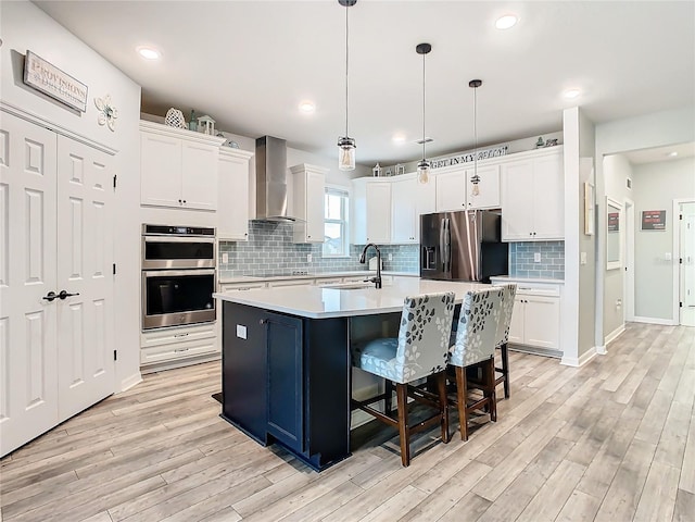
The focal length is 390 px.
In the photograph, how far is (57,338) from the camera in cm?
259

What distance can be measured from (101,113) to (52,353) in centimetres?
182

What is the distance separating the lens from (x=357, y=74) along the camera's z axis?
3283 mm

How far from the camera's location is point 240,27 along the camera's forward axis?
2.60 metres

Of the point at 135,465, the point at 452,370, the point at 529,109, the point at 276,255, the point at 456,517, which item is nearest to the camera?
the point at 456,517

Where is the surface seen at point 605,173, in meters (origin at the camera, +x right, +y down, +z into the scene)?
(3.31, -1.12, 4.94)

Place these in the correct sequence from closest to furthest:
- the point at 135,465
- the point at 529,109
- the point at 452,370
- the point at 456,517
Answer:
the point at 456,517 < the point at 135,465 < the point at 452,370 < the point at 529,109

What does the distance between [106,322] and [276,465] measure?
74.9 inches

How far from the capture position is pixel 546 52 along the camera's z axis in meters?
2.91

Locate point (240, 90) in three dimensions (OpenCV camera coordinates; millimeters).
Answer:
(-1001, -1591, 3609)

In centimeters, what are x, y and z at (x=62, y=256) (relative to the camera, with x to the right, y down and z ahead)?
(-195, -3, 263)

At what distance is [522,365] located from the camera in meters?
4.12

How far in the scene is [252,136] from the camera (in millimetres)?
5035

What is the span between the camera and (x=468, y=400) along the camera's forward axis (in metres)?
3.07

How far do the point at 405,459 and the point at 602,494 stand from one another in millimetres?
970

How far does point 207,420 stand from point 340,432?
1.11 metres

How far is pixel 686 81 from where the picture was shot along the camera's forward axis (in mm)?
3385

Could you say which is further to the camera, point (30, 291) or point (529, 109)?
point (529, 109)

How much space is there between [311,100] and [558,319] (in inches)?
140

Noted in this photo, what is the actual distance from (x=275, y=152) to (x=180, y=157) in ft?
4.70

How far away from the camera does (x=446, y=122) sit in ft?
14.8

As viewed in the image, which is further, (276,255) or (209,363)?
(276,255)

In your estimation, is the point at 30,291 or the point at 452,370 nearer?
the point at 30,291
